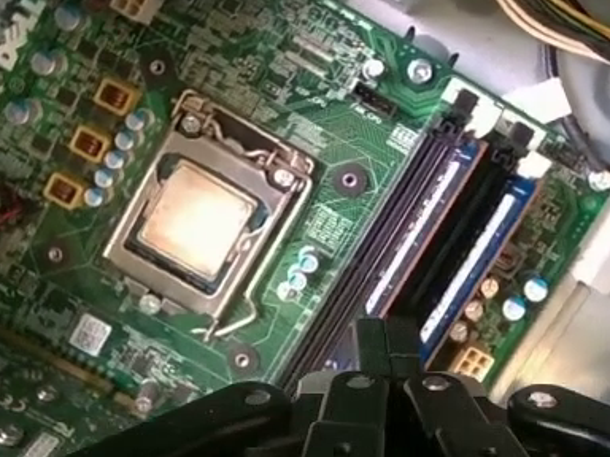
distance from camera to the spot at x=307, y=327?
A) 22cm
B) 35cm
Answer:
A
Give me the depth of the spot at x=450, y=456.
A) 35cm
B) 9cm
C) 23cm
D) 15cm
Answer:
B
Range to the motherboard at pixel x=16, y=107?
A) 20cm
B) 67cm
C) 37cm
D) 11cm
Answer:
A
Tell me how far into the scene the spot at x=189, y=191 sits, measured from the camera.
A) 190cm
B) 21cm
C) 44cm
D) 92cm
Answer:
B
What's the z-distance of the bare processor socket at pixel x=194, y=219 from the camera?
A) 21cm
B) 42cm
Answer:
A
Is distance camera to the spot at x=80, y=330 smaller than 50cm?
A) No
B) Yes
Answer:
B
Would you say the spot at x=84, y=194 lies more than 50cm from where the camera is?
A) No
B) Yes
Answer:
A
